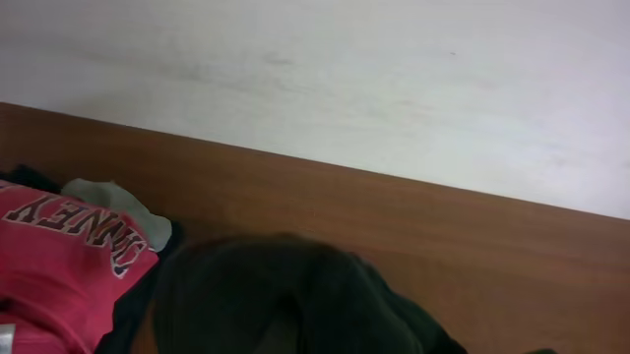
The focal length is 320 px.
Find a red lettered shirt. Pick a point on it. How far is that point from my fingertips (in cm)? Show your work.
Where the fingertips would meet: at (312, 290), depth ≈ 9.5 cm
Red lettered shirt: at (77, 257), depth ≈ 26.0 cm
Forward = object depth − fingertip depth = 26.0 − 9.5 = 16.5 cm
Right of the fingertips ≈ -19.5 cm
Down from the fingertips ≈ 3.2 cm
Distance = √(forward² + right² + down²) = √(16.5² + (-19.5)² + 3.2²) = 25.7 cm
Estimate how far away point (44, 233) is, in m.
0.258
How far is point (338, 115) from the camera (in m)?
0.472
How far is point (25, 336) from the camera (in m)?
0.217
